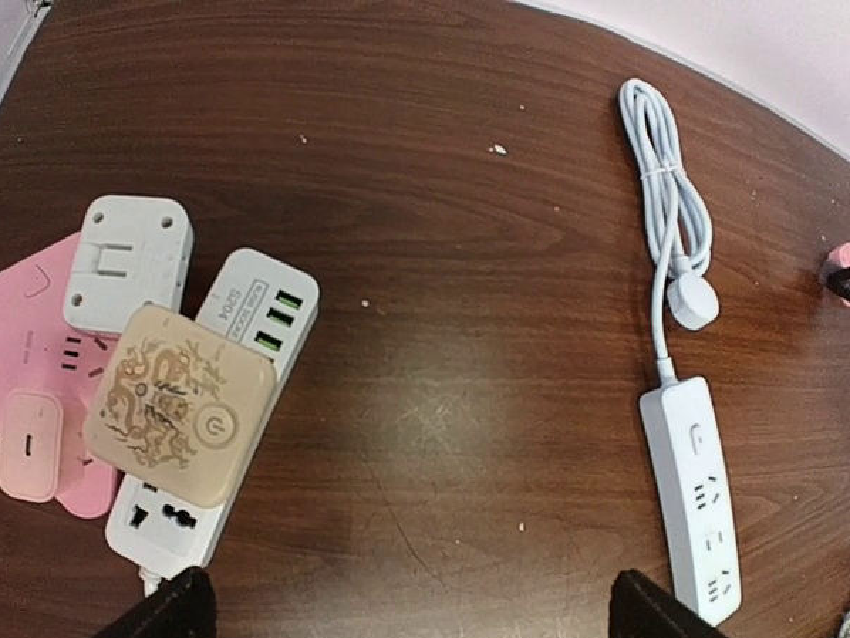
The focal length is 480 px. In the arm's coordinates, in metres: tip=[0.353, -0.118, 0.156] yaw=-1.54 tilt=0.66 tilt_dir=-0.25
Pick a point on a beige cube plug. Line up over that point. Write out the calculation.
Beige cube plug: at (178, 408)
Where the gripper would land: (351, 514)
Error right in the image ~ -0.066 m
Error up in the image ~ 0.045 m
Image right, in the arm's axes = (cos(yaw), sin(yaw)) = (cos(-1.54), sin(-1.54)) = (0.031, -1.000)
Image up, in the arm's axes = (-sin(yaw), cos(yaw)) = (1.000, 0.031)
Move = error right * image right + error up * image up = -0.066 * (0.031, -1.000) + 0.045 * (1.000, 0.031) = (0.043, 0.067) m
New position = tip + move = (0.353, -0.118) + (0.043, 0.067) = (0.396, -0.051) m
Length of the move = sqrt(0.043**2 + 0.067**2) = 0.080 m
Lined up before the move (within 0.02 m)? 0.080 >= 0.02, so no
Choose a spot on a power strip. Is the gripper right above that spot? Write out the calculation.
Power strip: at (677, 411)
Where the gripper would land: (351, 514)
Error right in the image ~ 0.193 m
Error up in the image ~ 0.053 m
Image right, in the arm's axes = (cos(yaw), sin(yaw)) = (cos(-1.54), sin(-1.54)) = (0.031, -1.000)
Image up, in the arm's axes = (-sin(yaw), cos(yaw)) = (1.000, 0.031)
Move = error right * image right + error up * image up = 0.193 * (0.031, -1.000) + 0.053 * (1.000, 0.031) = (0.059, -0.191) m
New position = tip + move = (0.353, -0.118) + (0.059, -0.191) = (0.412, -0.309) m
Length of the move = sqrt(0.059**2 + (-0.191)**2) = 0.200 m
Lined up (within 0.02 m)? 0.200 >= 0.02, so no
